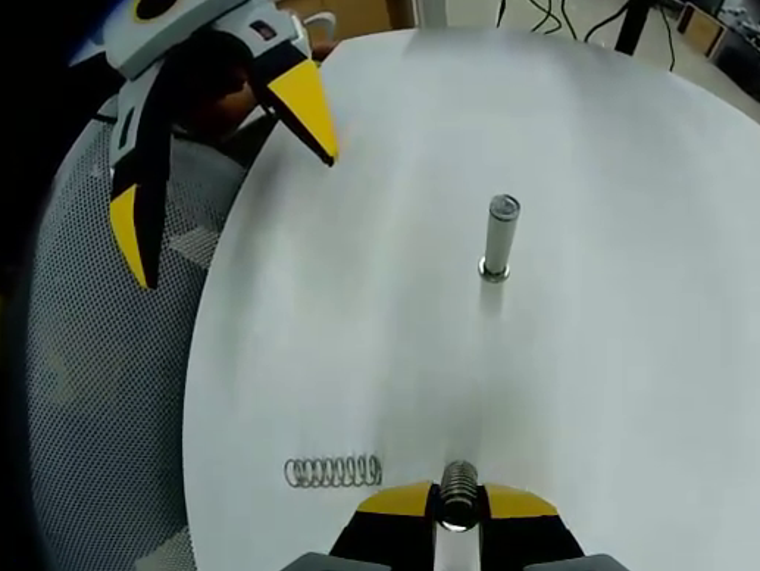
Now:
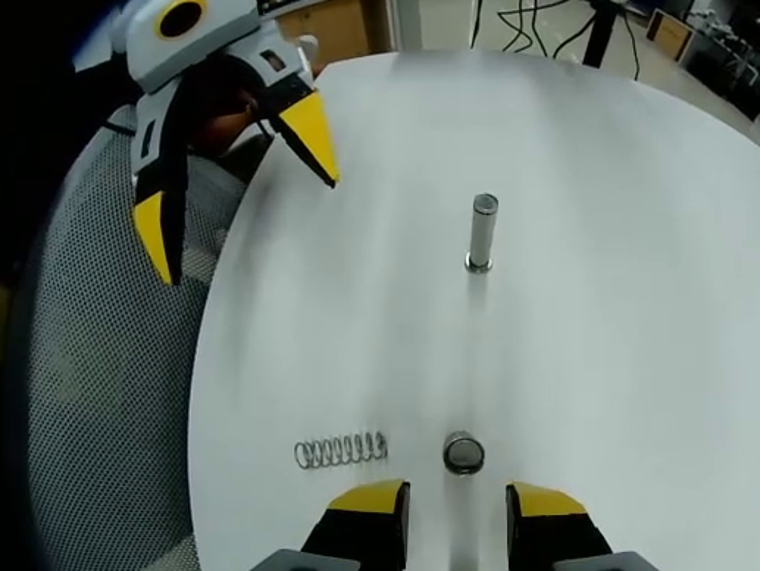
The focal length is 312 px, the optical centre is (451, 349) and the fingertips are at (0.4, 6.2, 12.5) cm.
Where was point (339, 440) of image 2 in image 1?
[332, 461]
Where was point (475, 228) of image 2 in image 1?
[491, 235]
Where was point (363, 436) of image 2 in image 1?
[357, 459]
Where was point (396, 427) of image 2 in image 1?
[395, 449]
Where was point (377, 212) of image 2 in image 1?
[385, 203]
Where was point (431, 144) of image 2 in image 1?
[448, 129]
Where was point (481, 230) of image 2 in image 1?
[498, 236]
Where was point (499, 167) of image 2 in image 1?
[521, 158]
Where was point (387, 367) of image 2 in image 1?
[389, 381]
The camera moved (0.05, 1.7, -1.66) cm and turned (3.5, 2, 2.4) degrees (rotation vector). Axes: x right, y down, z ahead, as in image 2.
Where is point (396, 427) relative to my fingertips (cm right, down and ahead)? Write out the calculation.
In image 1: (395, 449)
Lens distortion: small
Corrected for the turn = (395, 449) rotated by (-3.5, -2, -2.4) degrees = (387, 474)
Parallax in y = 474 − 427 = 47 px
Pixels from centre = 474 − 349 = 125 px
Depth = (focal length × move down − pixels from centre × move ahead) ÷ parallax = (312 × 1.7 − 125 × (-1.66)) ÷ 47 = (530.4 − (-207.5)) ÷ 47 = 737.9 ÷ 47 = 15.7 cm
Right of the camera ≈ -2.9 cm
Down from the camera ≈ 4.1 cm
From the fingertips = (right, down, depth) − fingertips = (-2.9, 4.1, 15.7) − (0.4, 6.2, 12.5) = (-3.3, -2.1, 3.2) cm
If I closed now, would that point be between the fingertips? no
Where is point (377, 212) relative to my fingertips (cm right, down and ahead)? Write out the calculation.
In image 1: (385, 203)
Lens distortion: noticeable, but triangulation still works here
Corrected for the turn = (385, 203) rotated by (-3.5, -2, -2.4) degrees = (370, 228)
Parallax in y = 228 − 212 = 16 px
Pixels from centre = 228 − 349 = -121 px
Depth = (focal length × move down − pixels from centre × move ahead) ÷ parallax = (312 × 1.7 − (-121) × (-1.66)) ÷ 16 = (530.4 − 200.86) ÷ 16 = 329.54 ÷ 16 = 20.6 cm
Right of the camera ≈ -5.4 cm
Down from the camera ≈ -9.9 cm
From the fingertips = (right, down, depth) − fingertips = (-5.4, -9.9, 20.6) − (0.4, 6.2, 12.5) = (-5.8, -16.1, 8.1) cm
If I closed now, would that point be between the fingertips? no
